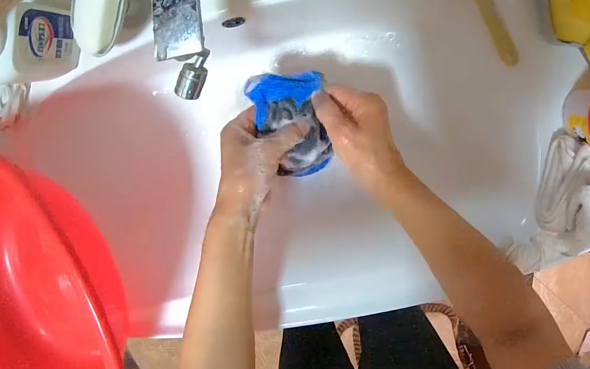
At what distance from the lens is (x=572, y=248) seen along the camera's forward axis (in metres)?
0.288

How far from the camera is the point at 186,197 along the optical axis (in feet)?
1.656

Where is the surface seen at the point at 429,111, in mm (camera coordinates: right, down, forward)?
(181, -103, 414)

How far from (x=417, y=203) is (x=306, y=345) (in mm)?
501

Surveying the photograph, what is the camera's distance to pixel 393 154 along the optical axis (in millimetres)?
312

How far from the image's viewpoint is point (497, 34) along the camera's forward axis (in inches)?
11.55

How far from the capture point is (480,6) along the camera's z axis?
0.285m

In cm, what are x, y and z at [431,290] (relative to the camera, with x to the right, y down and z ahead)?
(16.7, 13.0, 36.4)

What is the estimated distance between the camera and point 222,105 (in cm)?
46.6

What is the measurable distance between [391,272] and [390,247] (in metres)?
0.034

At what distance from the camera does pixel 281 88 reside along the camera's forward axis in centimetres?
33.6

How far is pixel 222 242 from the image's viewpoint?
0.293 metres

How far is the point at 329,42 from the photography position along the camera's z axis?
1.410 feet

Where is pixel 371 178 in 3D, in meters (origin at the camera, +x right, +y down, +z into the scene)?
(0.073, -0.006, 0.308)
